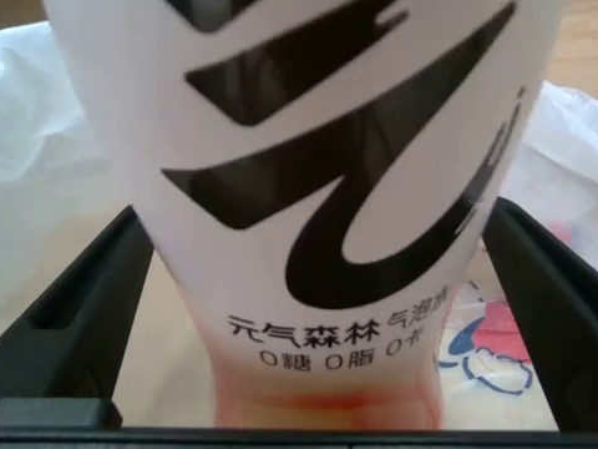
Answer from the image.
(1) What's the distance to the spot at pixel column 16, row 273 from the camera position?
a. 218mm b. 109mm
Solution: b
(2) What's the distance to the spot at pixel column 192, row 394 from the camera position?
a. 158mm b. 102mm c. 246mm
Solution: a
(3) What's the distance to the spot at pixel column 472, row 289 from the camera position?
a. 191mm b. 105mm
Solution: a
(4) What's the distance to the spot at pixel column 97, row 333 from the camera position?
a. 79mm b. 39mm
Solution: a
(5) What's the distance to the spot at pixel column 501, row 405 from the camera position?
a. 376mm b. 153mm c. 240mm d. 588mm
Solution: b
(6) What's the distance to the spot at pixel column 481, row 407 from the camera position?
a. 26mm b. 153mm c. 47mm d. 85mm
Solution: b
